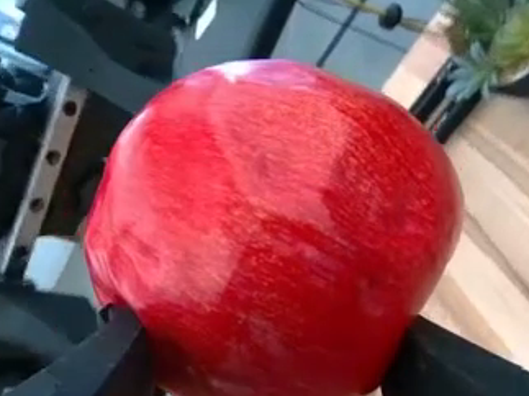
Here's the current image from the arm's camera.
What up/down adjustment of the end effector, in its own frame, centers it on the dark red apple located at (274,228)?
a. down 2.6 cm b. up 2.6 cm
b
